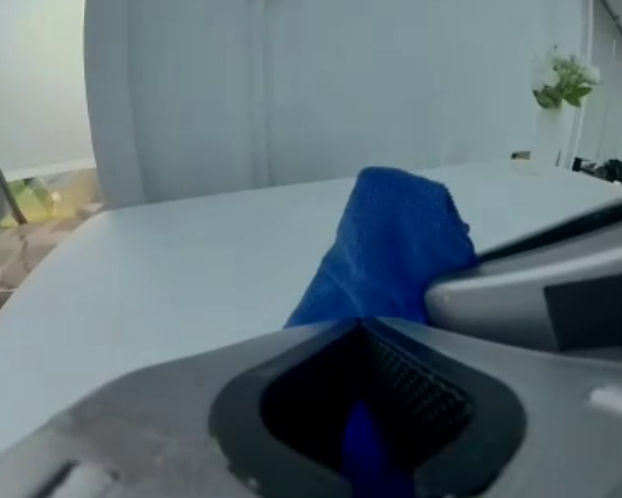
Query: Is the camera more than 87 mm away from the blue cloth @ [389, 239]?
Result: yes
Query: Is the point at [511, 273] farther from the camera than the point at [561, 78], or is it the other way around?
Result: the point at [561, 78]
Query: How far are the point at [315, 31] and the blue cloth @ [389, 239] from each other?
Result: 594 mm
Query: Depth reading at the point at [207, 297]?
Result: 238 mm
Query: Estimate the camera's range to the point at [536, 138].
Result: 449 mm
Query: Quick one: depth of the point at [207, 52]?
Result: 421 mm
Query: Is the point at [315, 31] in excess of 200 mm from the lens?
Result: yes
